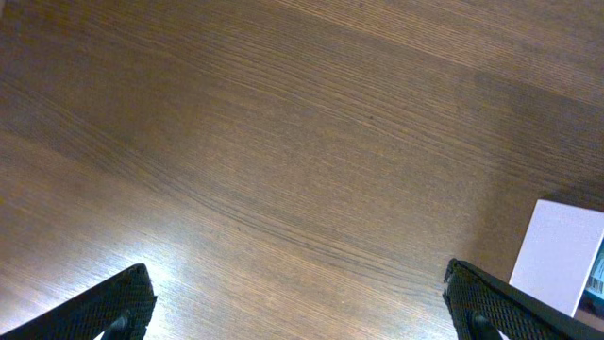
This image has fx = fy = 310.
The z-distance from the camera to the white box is 288 millimeters.
